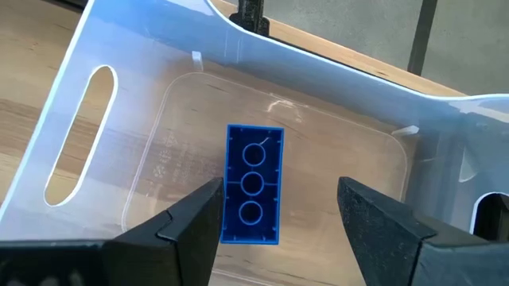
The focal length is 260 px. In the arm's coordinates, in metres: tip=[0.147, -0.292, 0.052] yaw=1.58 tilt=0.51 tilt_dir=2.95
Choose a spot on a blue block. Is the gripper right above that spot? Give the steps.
Blue block: pixel (253, 164)
Going straight down, the gripper lands at: (270, 186)
Offset right in the image ≈ -0.010 m
Offset up in the image ≈ 0.012 m
Image right, in the arm's axes = (cos(yaw), sin(yaw)) = (cos(1.58), sin(1.58)) = (-0.009, 1.000)
Image up, in the arm's axes = (-sin(yaw), cos(yaw)) = (-1.000, -0.009)
Move = offset right · image right + offset up · image up = -0.010 · (-0.009, 1.000) + 0.012 · (-1.000, -0.009) = (-0.012, -0.010) m
Goal = tip + move = (0.147, -0.292) + (-0.012, -0.010) = (0.135, -0.302) m
Length of the move = √((-0.012)² + (-0.010)²) = 0.016 m
Lined up (within 0.02 m)? 0.016 < 0.02, so yes
